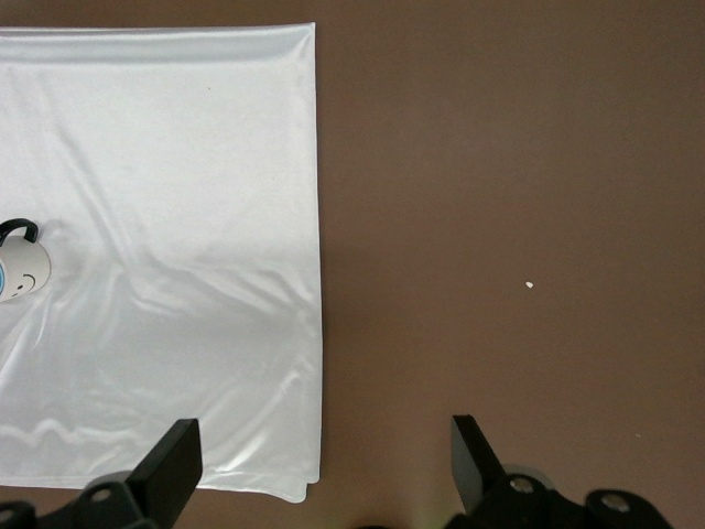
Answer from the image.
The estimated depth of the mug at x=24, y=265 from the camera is 23.9 inches.
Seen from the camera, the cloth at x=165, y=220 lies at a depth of 24.5 inches.
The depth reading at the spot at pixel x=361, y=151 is 23.4 inches.
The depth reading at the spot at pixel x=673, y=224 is 23.2 inches.
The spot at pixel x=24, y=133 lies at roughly 23.8 inches from the camera.
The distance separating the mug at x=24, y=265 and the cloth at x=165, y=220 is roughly 8.2 inches.
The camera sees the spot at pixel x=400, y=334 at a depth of 25.2 inches.
